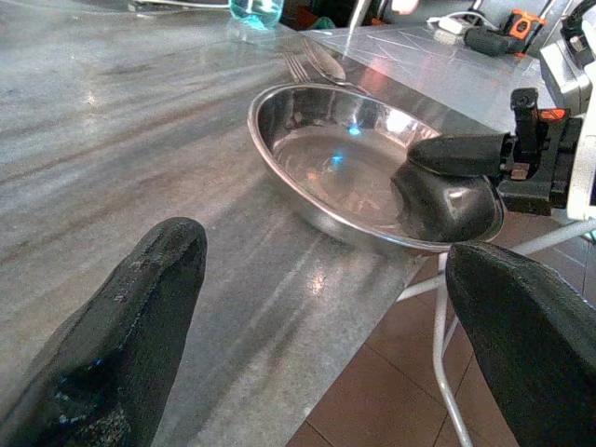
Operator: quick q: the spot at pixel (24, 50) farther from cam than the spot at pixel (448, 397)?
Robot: No.
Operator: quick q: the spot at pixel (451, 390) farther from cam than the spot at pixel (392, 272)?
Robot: Yes.
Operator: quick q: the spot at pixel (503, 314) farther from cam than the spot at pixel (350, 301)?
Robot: No.
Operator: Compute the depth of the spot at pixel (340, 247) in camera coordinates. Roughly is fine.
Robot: 201 mm.
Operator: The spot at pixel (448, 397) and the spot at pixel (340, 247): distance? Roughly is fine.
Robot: 938 mm.
